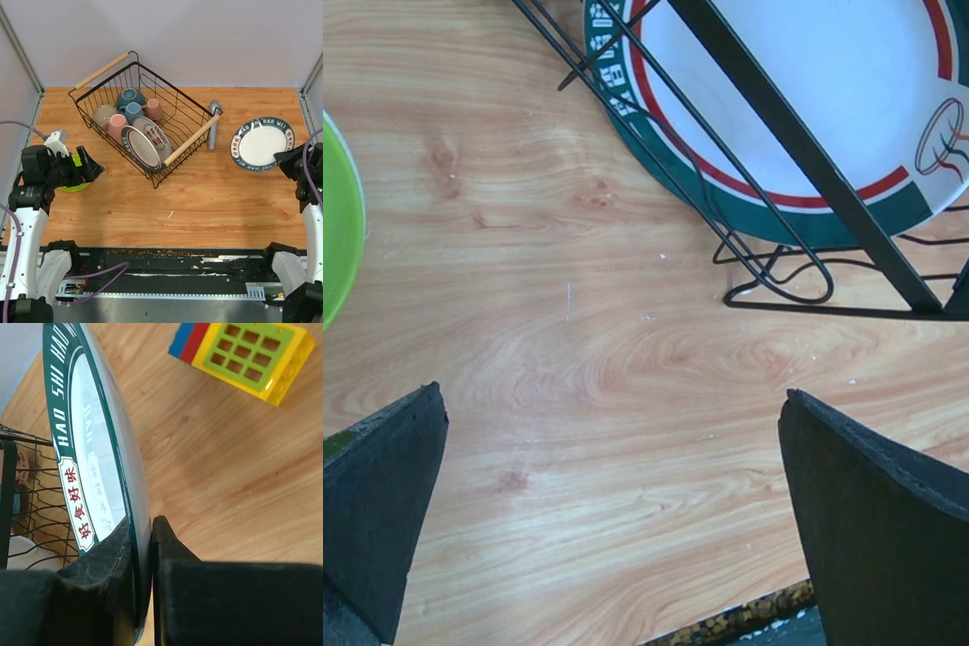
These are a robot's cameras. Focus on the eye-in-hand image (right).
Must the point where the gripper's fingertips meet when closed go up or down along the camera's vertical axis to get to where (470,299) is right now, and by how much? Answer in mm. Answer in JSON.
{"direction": "up", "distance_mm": 31}

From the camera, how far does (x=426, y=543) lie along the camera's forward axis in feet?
0.942

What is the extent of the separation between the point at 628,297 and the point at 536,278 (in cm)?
5.9

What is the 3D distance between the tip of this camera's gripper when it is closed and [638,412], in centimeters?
20.8

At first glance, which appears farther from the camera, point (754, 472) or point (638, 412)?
point (754, 472)

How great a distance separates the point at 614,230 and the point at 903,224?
157mm

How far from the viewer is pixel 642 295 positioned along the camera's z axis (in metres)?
0.358

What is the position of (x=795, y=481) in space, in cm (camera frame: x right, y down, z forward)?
(3.5, 3.7, 13.8)

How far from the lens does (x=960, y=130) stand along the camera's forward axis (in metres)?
0.251

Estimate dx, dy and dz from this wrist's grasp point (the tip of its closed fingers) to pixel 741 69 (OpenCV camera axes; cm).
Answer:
(4.2, -10.8, 5.8)

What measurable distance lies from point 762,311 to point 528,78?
0.698 ft

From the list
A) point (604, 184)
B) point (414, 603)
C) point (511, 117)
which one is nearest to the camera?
point (414, 603)

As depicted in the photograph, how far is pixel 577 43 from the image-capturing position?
1.104 feet

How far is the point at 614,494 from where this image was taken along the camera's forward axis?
34.5 cm

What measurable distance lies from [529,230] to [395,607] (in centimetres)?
23.5

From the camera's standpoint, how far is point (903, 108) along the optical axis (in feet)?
0.872

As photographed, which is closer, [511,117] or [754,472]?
[511,117]

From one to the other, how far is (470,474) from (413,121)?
184 millimetres

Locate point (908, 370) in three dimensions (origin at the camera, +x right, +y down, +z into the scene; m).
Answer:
(0.218, 0.040, 0.493)

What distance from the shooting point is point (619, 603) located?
1.132ft

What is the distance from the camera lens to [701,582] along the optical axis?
37.7 centimetres

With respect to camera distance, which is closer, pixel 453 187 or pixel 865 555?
pixel 865 555

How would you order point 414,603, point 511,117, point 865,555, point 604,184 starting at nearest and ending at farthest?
1. point 865,555
2. point 414,603
3. point 511,117
4. point 604,184

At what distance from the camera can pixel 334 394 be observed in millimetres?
267

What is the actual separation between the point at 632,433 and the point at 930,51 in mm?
243

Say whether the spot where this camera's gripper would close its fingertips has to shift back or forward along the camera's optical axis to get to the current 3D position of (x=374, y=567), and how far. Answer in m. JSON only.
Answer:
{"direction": "back", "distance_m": 0.047}

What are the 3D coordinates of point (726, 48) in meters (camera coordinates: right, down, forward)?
(0.027, -0.095, 0.203)
